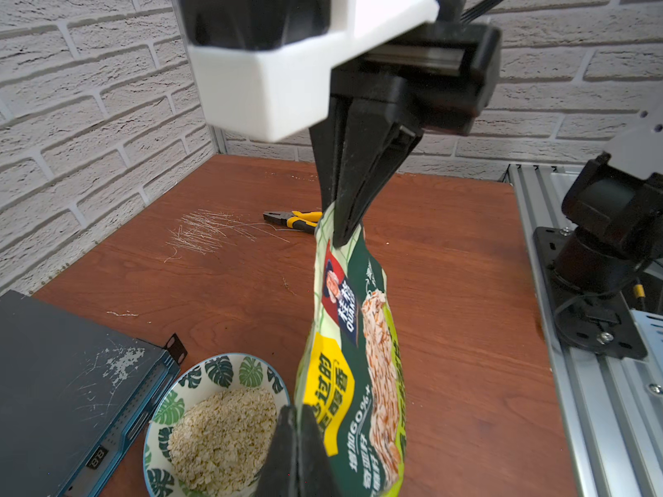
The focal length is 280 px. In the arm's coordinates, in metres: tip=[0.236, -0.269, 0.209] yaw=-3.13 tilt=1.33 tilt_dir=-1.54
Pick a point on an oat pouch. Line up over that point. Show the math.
Oat pouch: at (350, 378)
Spot straight below the gripper: below the image
Gap right in the image ≈ 0.020 m
Gap up in the image ≈ 0.021 m
Image right, in the arm's axes = (cos(yaw), sin(yaw)) = (cos(-3.13), sin(-3.13)) = (-1.000, -0.012)
Image up, in the arm's axes = (-sin(yaw), cos(yaw)) = (0.012, -1.000)
Move = gap right · image right + gap up · image up = 0.020 · (-1.000, -0.012) + 0.021 · (0.012, -1.000) = (-0.020, -0.021) m
New position = tip + move = (0.236, -0.269) + (-0.020, -0.021) = (0.216, -0.290) m
Length of the move = √((-0.020)² + (-0.021)²) = 0.029 m
Already lined up (within 0.02 m)? 0.029 ≥ 0.02, so no
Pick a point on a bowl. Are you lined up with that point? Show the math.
Bowl: at (226, 371)
Spot straight below the gripper: below the image
Gap right in the image ≈ -0.093 m
Gap up in the image ≈ 0.106 m
Image right, in the arm's axes = (cos(yaw), sin(yaw)) = (cos(-3.13), sin(-3.13)) = (-1.000, -0.012)
Image up, in the arm's axes = (-sin(yaw), cos(yaw)) = (0.012, -1.000)
Move = gap right · image right + gap up · image up = -0.093 · (-1.000, -0.012) + 0.106 · (0.012, -1.000) = (0.094, -0.105) m
New position = tip + move = (0.236, -0.269) + (0.094, -0.105) = (0.330, -0.374) m
Length of the move = √(0.094² + (-0.105)²) = 0.141 m
Lined up (within 0.02 m)? 0.141 ≥ 0.02, so no
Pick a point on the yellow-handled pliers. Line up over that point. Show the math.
Yellow-handled pliers: at (303, 221)
Spot straight below the gripper: below the image
Gap right in the image ≈ -0.012 m
Gap up in the image ≈ 0.373 m
Image right, in the arm's axes = (cos(yaw), sin(yaw)) = (cos(-3.13), sin(-3.13)) = (-1.000, -0.012)
Image up, in the arm's axes = (-sin(yaw), cos(yaw)) = (0.012, -1.000)
Move = gap right · image right + gap up · image up = -0.012 · (-1.000, -0.012) + 0.373 · (0.012, -1.000) = (0.016, -0.373) m
New position = tip + move = (0.236, -0.269) + (0.016, -0.373) = (0.252, -0.642) m
Length of the move = √(0.016² + (-0.373)²) = 0.373 m
Already lined up (within 0.02 m)? 0.373 ≥ 0.02, so no
